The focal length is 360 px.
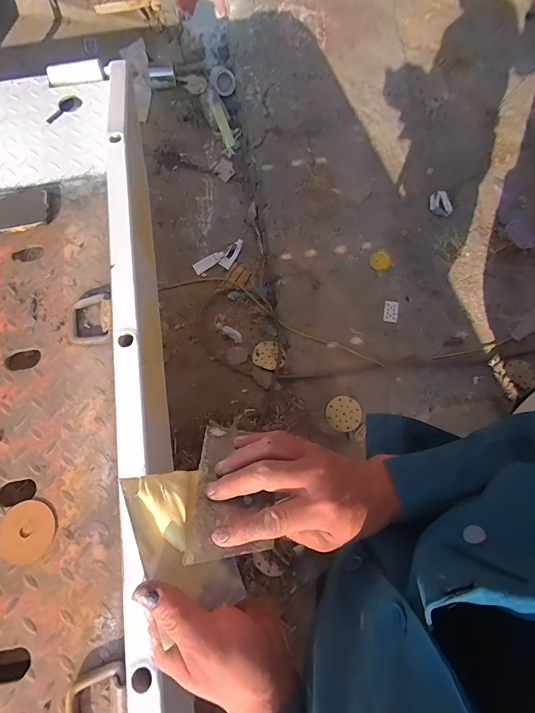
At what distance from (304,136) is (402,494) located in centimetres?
165.5

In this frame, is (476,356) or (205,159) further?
(205,159)

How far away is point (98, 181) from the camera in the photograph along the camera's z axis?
68.1 cm

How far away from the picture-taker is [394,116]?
152.8cm

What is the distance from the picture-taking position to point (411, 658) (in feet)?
0.744

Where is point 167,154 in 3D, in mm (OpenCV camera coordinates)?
(-499, -1011, 1779)

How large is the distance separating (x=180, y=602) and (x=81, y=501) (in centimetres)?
28.7

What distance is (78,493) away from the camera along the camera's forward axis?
0.493m

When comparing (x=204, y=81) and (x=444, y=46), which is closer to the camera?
(x=444, y=46)

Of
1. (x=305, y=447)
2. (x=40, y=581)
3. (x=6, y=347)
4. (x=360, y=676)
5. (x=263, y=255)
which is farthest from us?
(x=263, y=255)

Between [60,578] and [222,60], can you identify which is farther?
[222,60]

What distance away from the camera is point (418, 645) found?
225 mm

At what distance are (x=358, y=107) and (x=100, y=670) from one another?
2.008 metres

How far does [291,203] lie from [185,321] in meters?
0.687

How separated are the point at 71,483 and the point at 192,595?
0.295 metres

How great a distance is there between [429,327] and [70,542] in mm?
1378

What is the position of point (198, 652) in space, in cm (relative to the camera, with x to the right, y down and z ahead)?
(-5.0, 21.5, 25.9)

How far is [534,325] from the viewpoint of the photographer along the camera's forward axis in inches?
55.72

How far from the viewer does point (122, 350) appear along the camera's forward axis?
0.509 metres

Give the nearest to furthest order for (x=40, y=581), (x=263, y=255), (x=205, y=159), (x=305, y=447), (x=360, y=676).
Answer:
(x=360, y=676)
(x=305, y=447)
(x=40, y=581)
(x=263, y=255)
(x=205, y=159)

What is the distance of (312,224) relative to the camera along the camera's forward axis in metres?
1.507

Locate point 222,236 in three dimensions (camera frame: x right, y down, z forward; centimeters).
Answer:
(-21.1, -56.5, 167.7)

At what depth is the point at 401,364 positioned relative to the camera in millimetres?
1437
